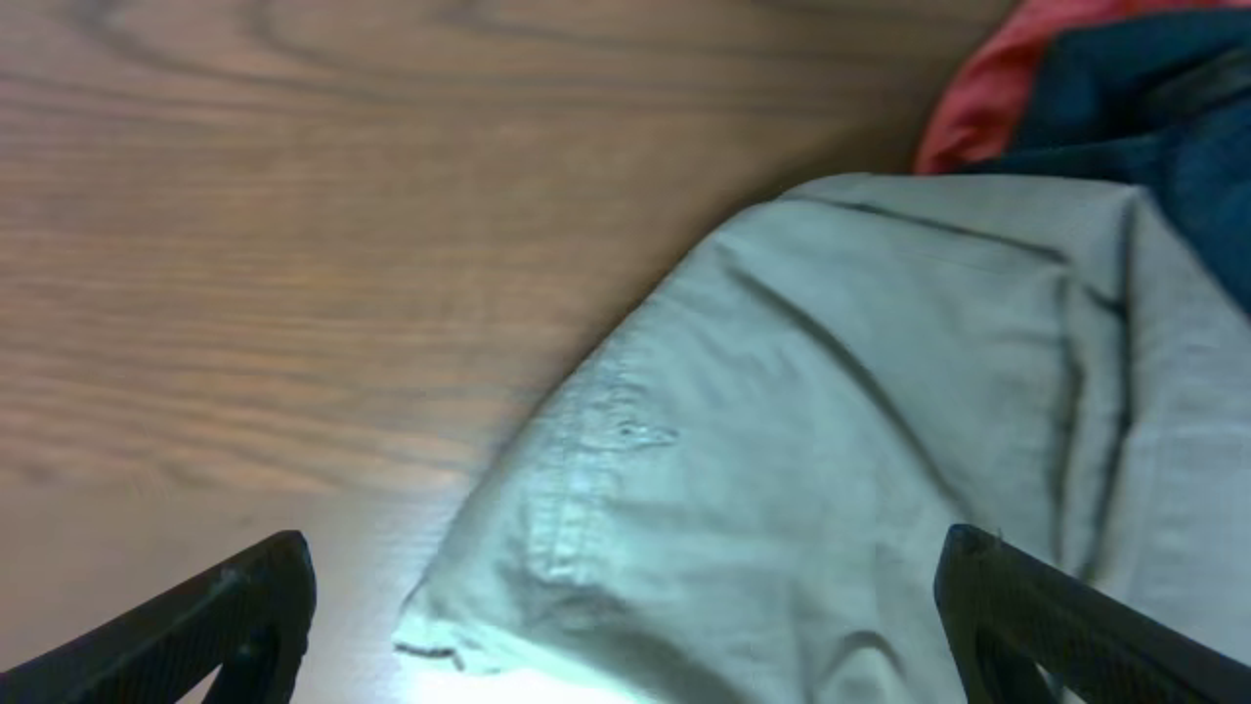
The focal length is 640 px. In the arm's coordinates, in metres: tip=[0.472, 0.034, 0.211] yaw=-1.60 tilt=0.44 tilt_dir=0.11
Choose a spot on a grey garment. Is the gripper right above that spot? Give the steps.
Grey garment: pixel (931, 352)
Where the gripper would land: (648, 435)
Gap right in the picture ≈ 0.110 m
Gap up in the picture ≈ 0.035 m
Picture right, in the arm's axes = (cos(yaw), sin(yaw)) = (cos(-1.60), sin(-1.60)) = (-0.029, -1.000)
Picture up, in the arm's axes = (-sin(yaw), cos(yaw)) = (1.000, -0.029)
Move = gap right × picture right + gap up × picture up = 0.110 × (-0.029, -1.000) + 0.035 × (1.000, -0.029) = (0.032, -0.111) m
Target = tip + move = (0.472, 0.034) + (0.032, -0.111) = (0.504, -0.077) m
Distance to move = √(0.032² + (-0.111)²) = 0.116 m
Lined up (within 0.02 m)? 0.116 ≥ 0.02, so no
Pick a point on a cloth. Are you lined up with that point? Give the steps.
Cloth: pixel (980, 110)
Where the gripper would land: (648, 435)
Gap right in the picture ≈ 0.145 m
Gap up in the picture ≈ 0.142 m
Picture right, in the arm's axes = (cos(yaw), sin(yaw)) = (cos(-1.60), sin(-1.60)) = (-0.029, -1.000)
Picture up, in the arm's axes = (-sin(yaw), cos(yaw)) = (1.000, -0.029)
Move = gap right × picture right + gap up × picture up = 0.145 × (-0.029, -1.000) + 0.142 × (1.000, -0.029) = (0.138, -0.149) m
Target = tip + move = (0.472, 0.034) + (0.138, -0.149) = (0.610, -0.115) m
Distance to move = √(0.138² + (-0.149)²) = 0.203 m
Lined up (within 0.02 m)? 0.203 ≥ 0.02, so no
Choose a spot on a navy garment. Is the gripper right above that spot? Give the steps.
Navy garment: pixel (1140, 104)
Where the gripper would land: (648, 435)
Gap right in the picture ≈ 0.187 m
Gap up in the picture ≈ 0.131 m
Picture right, in the arm's axes = (cos(yaw), sin(yaw)) = (cos(-1.60), sin(-1.60)) = (-0.029, -1.000)
Picture up, in the arm's axes = (-sin(yaw), cos(yaw)) = (1.000, -0.029)
Move = gap right × picture right + gap up × picture up = 0.187 × (-0.029, -1.000) + 0.131 × (1.000, -0.029) = (0.126, -0.191) m
Target = tip + move = (0.472, 0.034) + (0.126, -0.191) = (0.598, -0.157) m
Distance to move = √(0.126² + (-0.191)²) = 0.229 m
Lined up (within 0.02 m)? 0.229 ≥ 0.02, so no
